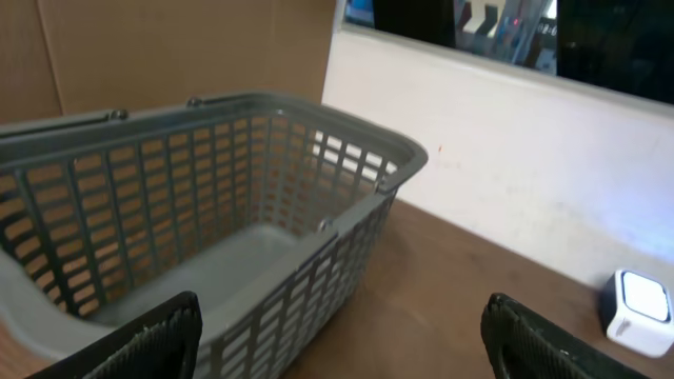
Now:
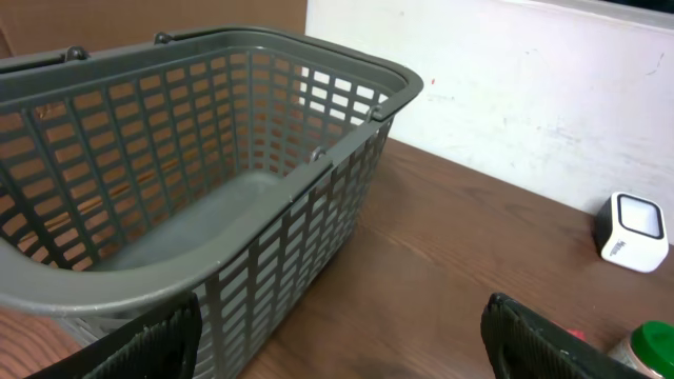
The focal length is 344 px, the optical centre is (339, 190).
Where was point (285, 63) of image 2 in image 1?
[302, 127]
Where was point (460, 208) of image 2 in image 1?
[463, 274]
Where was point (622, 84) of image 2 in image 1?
[621, 165]
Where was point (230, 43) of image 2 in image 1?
[253, 107]
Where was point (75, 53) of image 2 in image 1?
[118, 114]
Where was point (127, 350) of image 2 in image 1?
on the gripper
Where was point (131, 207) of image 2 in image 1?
[143, 253]
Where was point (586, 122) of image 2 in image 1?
[587, 198]
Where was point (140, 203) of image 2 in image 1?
[152, 249]
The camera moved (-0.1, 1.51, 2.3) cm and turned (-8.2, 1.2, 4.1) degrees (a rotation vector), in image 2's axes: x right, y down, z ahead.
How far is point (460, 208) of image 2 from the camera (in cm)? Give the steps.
In image 1: (463, 274)
Lens distortion: small
With the camera's turn undone = (463, 274) rotated by (8.2, -1.2, -4.1) degrees = (456, 214)
Shift in y = 214 − 208 = 6 px, too small to triangulate
Depth ≈ 68.2 cm
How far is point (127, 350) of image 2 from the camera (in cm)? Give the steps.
In image 1: it moves with the camera, so can't triangulate
Depth ≈ 6.6 cm
